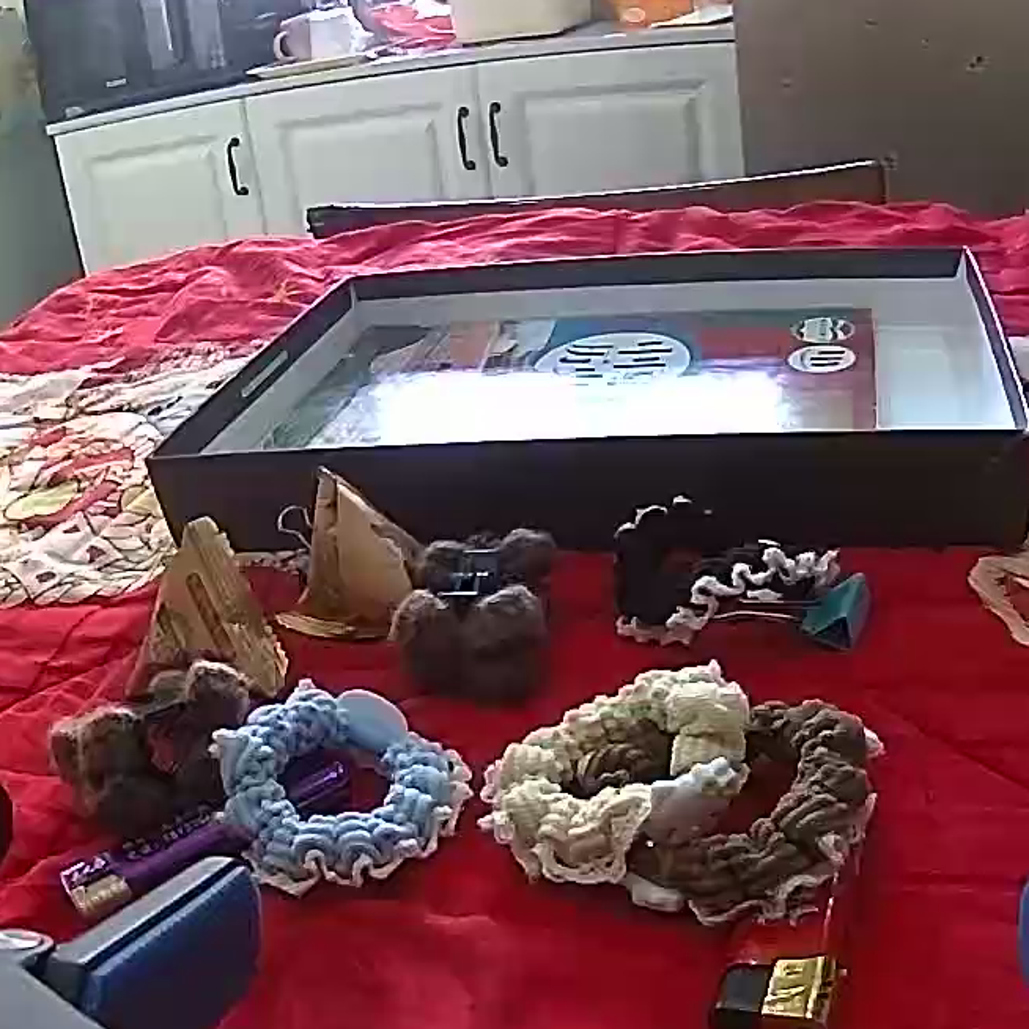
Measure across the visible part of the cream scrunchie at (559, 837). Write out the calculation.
Physical size ≈ 6.5 cm
Edges: (510, 846), (750, 707)
Size in pixels = sqrt((750 - 510)^2 + (846 - 707)^2) = 277 px
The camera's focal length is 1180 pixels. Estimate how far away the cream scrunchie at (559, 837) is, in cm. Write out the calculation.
Distance = focal length * physical size / size in pixels = 1180 * 6.5 / 277 = 27.7 cm
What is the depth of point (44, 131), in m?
2.065
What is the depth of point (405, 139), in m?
1.920
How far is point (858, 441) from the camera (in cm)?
36.8
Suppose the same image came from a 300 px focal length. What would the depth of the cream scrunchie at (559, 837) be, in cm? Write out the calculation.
Distance = focal length * physical size / size in pixels = 300 * 6.5 / 277 = 7.0 cm
